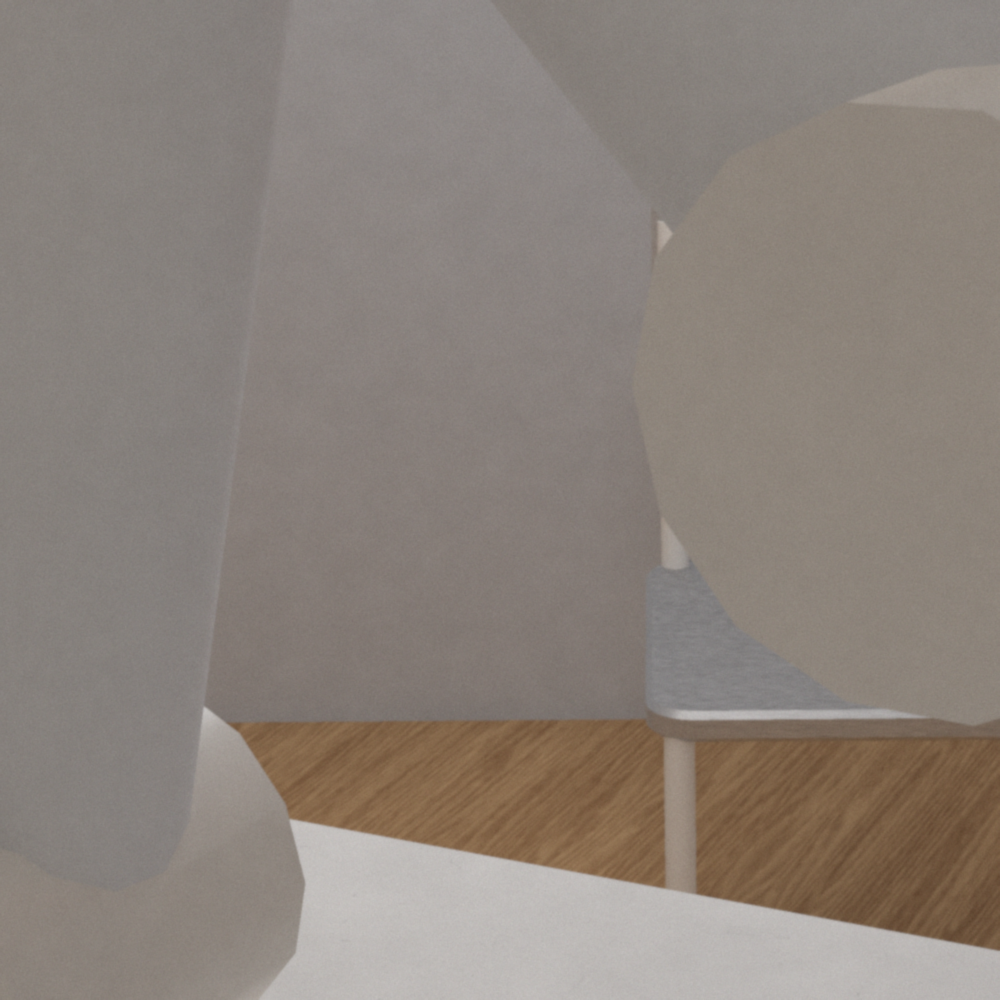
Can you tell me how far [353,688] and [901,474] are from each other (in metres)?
3.184

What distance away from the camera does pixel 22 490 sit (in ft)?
2.169

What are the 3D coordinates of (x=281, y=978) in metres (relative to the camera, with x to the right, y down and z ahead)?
(-0.085, 0.185, 1.058)

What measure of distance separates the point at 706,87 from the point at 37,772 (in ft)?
0.965

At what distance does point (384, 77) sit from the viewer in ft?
11.051

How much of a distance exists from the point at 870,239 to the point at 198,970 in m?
0.369

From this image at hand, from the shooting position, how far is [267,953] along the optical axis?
77.4 centimetres

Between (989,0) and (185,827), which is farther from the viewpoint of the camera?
(185,827)

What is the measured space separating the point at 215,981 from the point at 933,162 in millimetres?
395

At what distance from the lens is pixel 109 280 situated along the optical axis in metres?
0.639

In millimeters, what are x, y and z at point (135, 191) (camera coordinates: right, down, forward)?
(-84, -71, 631)

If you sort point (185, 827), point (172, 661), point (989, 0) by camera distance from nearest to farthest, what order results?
point (989, 0), point (172, 661), point (185, 827)

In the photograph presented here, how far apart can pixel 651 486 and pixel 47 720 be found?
284.3 cm

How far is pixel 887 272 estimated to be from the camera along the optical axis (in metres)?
0.450

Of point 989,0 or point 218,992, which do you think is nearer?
point 989,0

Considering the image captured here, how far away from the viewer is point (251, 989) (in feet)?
2.561

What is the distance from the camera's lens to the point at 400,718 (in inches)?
142.96

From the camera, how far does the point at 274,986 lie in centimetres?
105.2

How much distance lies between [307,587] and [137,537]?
291.4cm

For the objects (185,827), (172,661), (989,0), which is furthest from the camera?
(185,827)

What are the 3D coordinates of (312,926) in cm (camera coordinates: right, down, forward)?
(-7.5, 17.2, 110.0)

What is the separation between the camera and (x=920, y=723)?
241.9 centimetres
